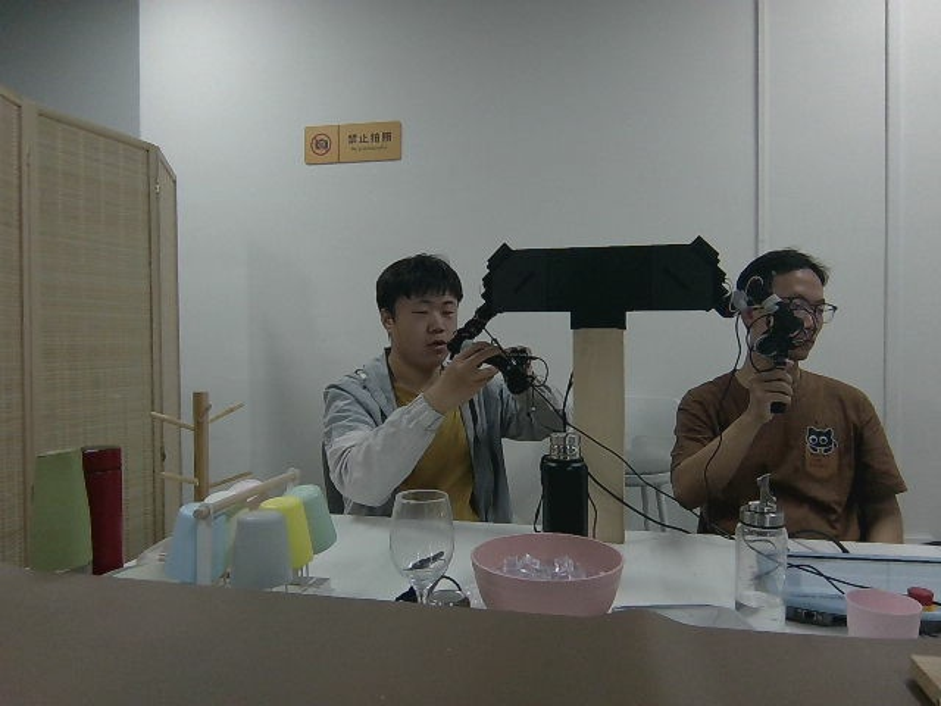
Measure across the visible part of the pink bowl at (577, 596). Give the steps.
Actual size ≈ 17.5 cm
Edge pixels: (474, 568), (619, 578)
Size in the image = √((619 - 474)² + (578 - 568)²) = 145 px
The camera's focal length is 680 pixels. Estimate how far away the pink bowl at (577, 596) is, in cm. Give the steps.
Distance = focal length × actual size / size in the image = 680 × 17.5 / 145 = 82.1 cm
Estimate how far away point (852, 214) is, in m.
2.367
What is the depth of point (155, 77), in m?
2.855
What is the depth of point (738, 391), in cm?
165.5
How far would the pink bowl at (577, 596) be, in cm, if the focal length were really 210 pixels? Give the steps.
Distance = focal length × actual size / size in the image = 210 × 17.5 / 145 = 25.3 cm
